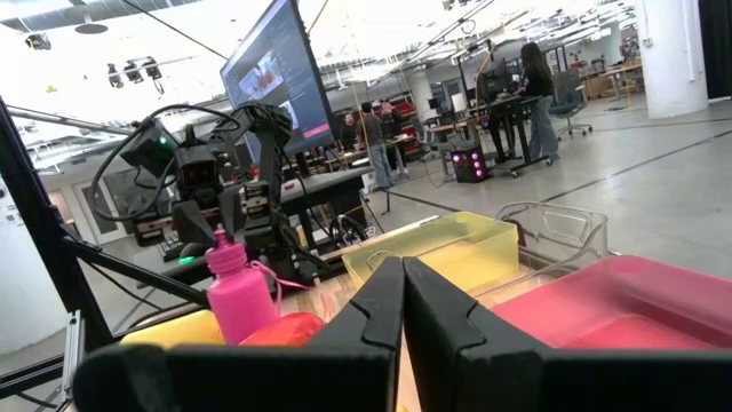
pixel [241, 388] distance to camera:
35 mm
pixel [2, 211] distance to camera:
3415 mm
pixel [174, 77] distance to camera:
4707 mm
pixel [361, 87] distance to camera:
5557 mm
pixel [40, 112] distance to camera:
4131 mm
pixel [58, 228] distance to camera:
642 mm
